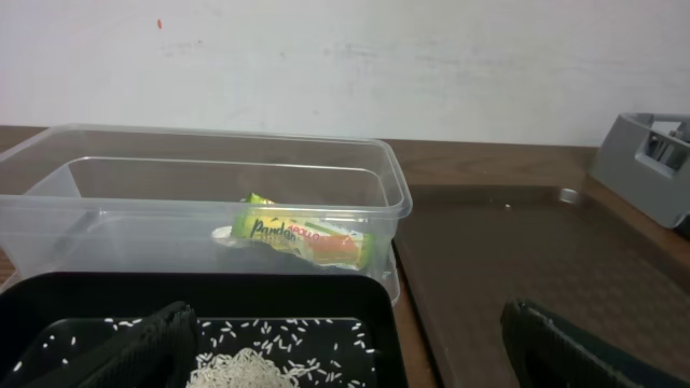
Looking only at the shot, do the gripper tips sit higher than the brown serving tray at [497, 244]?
no

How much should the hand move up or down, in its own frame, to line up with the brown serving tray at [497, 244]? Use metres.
down by 0.147 metres

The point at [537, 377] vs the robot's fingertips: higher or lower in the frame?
lower

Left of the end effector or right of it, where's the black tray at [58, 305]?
left

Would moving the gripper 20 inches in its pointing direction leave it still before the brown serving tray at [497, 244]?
no

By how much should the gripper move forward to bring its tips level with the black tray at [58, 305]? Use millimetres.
approx. 124 millimetres

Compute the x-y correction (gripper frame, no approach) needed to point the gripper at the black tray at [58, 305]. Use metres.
left by 0.215 metres; down by 0.115 metres

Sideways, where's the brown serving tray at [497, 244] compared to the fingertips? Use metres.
right by 0.166 metres

